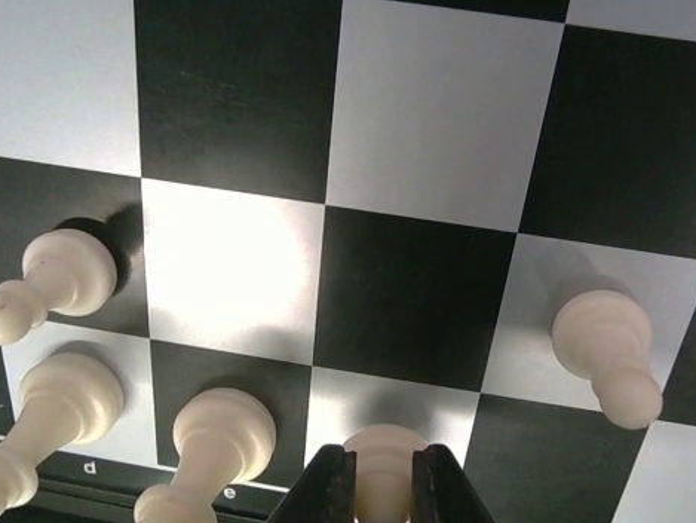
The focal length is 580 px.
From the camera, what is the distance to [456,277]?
0.319ft

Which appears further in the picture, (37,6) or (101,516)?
(101,516)

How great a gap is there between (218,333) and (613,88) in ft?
0.257

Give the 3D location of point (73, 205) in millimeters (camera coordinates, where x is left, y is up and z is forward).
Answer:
(48, 10, 104)

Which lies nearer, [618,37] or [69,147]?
[618,37]

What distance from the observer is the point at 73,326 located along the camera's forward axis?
11.4 centimetres

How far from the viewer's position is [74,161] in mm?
101

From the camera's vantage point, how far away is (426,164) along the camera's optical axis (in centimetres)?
9.1

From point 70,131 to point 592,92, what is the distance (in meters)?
0.083

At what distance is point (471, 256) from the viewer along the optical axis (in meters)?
0.095

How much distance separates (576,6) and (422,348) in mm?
59

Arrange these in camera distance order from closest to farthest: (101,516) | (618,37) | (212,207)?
(618,37) → (212,207) → (101,516)

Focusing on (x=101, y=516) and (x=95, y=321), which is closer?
(x=95, y=321)

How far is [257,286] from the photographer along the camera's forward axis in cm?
10.4

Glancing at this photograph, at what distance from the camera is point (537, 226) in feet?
0.301

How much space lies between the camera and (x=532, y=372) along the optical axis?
10.2 cm

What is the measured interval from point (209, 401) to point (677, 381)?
0.085 meters

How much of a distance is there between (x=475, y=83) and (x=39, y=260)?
3.02 inches

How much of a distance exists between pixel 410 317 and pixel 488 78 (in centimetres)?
4.2

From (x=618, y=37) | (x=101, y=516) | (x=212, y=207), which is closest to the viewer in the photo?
(x=618, y=37)

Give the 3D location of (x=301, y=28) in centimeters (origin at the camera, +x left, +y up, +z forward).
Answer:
(0.7, 3.4, 8.6)

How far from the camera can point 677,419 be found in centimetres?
10.1

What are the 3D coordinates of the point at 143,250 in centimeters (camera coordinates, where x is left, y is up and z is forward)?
(3.6, 0.2, 10.5)
